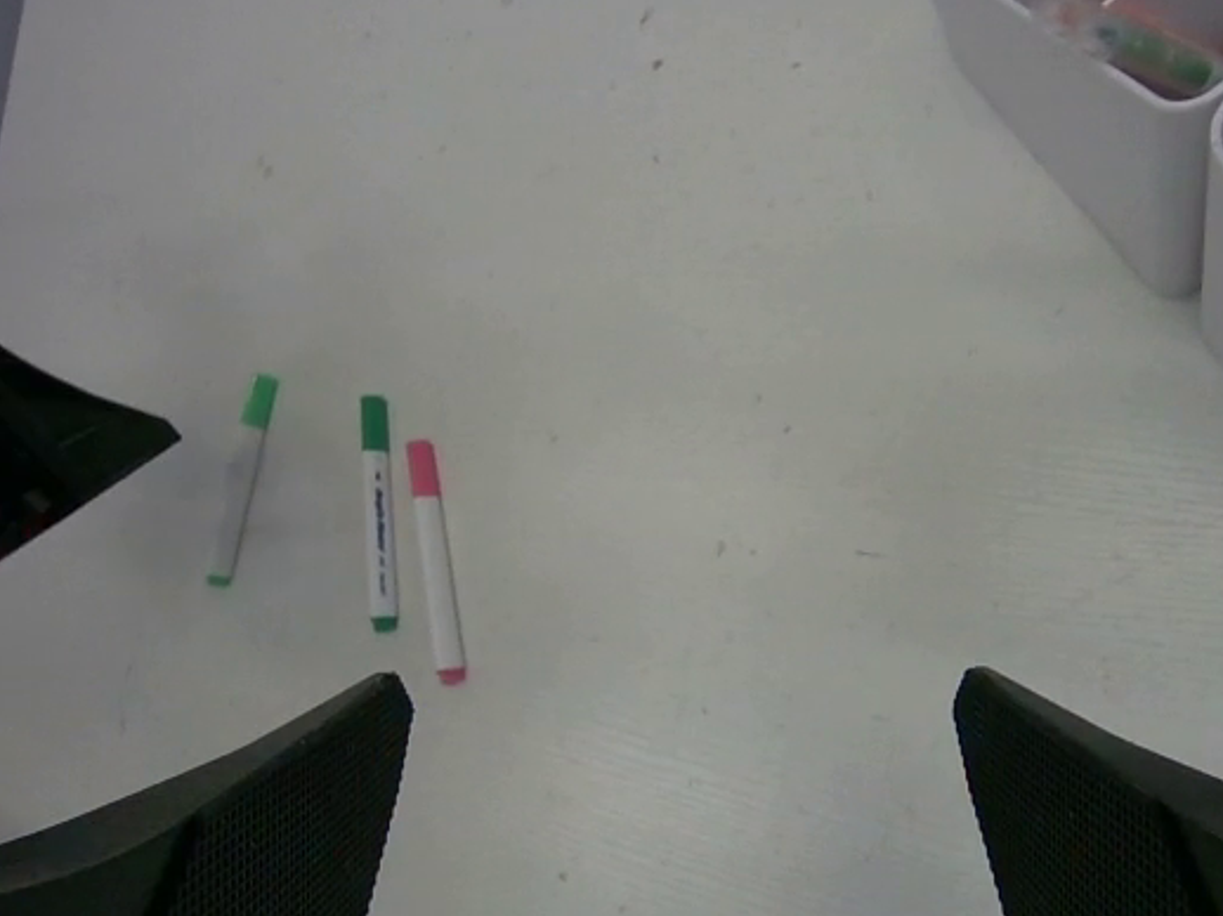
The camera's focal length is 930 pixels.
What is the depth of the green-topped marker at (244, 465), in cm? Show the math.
Real size: about 12.1 cm
Edge pixels: (216, 583), (265, 377)
Size in the image = sqrt((265 - 216)^2 + (583 - 377)^2) = 212 px
Distance from the camera = focal length * real size / size in the image = 930 * 12.1 / 212 = 53.1 cm
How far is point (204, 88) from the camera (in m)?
0.58
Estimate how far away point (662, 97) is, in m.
0.43
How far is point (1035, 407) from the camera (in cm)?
34.4
